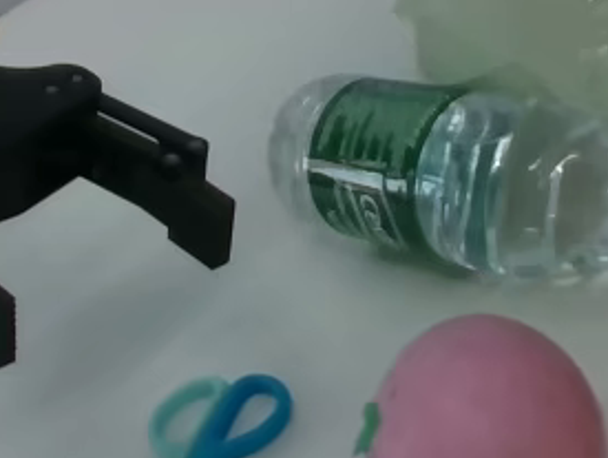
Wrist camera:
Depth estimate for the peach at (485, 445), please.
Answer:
I'd say 326 mm.
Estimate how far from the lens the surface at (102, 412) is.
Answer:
About 485 mm from the camera.
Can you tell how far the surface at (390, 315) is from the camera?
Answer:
Roughly 463 mm.
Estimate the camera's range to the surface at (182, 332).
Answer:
Its depth is about 506 mm.
